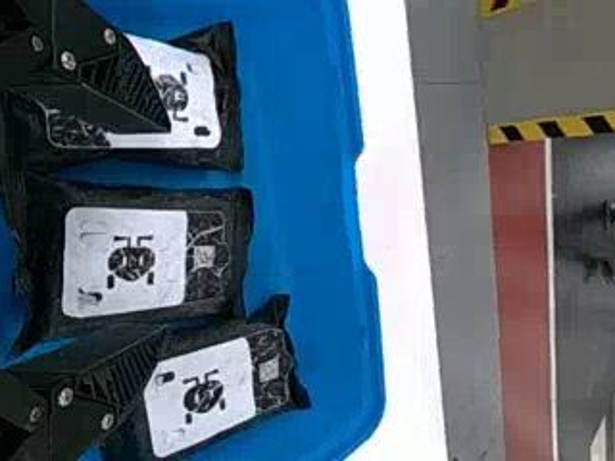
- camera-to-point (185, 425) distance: 244 mm
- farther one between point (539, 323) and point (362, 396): point (539, 323)
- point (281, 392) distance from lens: 289 mm
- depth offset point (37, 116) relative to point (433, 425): -320 mm
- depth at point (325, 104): 277 mm
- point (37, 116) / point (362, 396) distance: 266 mm
